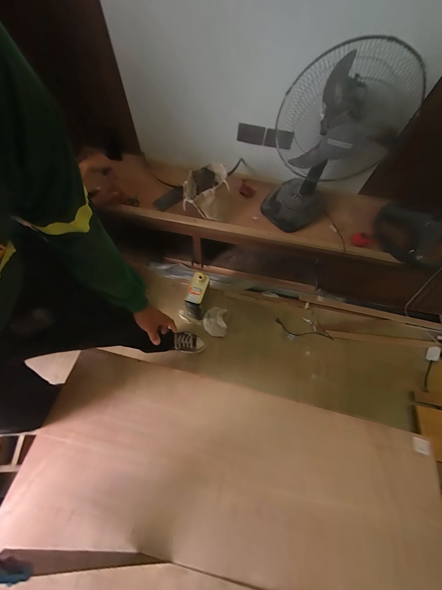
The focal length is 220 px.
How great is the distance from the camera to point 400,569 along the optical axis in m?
0.545

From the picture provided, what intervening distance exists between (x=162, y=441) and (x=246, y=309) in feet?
2.601

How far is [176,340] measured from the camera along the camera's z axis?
1130 mm

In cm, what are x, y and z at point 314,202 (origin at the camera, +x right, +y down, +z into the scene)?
(45.1, -44.4, 106.9)

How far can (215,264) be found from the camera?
134.6 centimetres

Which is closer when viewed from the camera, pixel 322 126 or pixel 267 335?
pixel 322 126

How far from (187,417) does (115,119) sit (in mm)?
1386

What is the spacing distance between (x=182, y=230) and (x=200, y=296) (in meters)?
0.341

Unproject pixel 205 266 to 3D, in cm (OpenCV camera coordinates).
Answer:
(-9.6, -17.3, 134.9)

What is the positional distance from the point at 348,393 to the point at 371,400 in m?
0.108

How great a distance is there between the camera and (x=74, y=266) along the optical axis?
456 millimetres

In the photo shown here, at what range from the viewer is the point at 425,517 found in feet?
2.011

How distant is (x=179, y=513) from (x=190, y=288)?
0.788 m

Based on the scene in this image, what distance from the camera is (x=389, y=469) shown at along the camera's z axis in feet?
2.185

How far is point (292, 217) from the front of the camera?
106.7 cm

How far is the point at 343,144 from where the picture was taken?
0.703m

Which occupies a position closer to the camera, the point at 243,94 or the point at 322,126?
the point at 322,126

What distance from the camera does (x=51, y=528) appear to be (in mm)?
561

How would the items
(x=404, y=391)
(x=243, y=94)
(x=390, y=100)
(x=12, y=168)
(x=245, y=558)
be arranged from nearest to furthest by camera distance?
(x=12, y=168)
(x=245, y=558)
(x=390, y=100)
(x=243, y=94)
(x=404, y=391)

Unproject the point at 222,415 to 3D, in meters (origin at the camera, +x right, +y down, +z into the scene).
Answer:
(0.003, 0.386, 0.711)

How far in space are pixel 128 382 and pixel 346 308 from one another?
1.162 meters

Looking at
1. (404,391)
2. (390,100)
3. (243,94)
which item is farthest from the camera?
(404,391)

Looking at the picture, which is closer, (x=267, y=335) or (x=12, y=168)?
(x=12, y=168)
